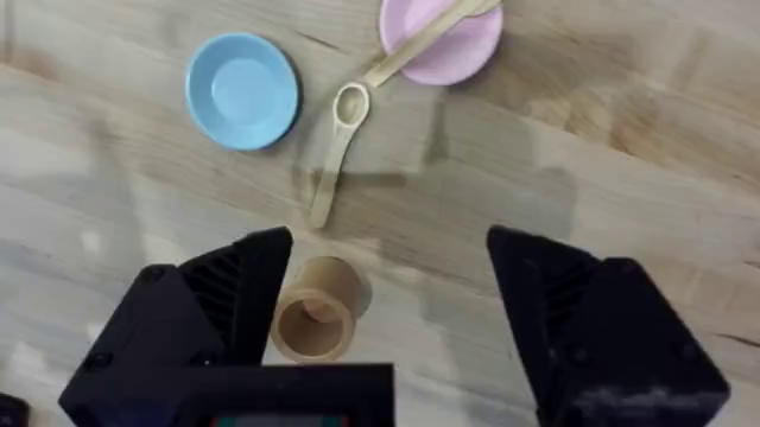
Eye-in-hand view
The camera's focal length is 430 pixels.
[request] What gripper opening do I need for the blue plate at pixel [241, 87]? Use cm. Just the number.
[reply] 8.0
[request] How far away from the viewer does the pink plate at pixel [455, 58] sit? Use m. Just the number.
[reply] 0.291
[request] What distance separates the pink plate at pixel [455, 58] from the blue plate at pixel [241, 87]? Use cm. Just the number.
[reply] 14.9
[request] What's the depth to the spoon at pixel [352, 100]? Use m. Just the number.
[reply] 0.307
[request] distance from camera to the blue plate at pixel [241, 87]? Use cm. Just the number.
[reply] 30.6
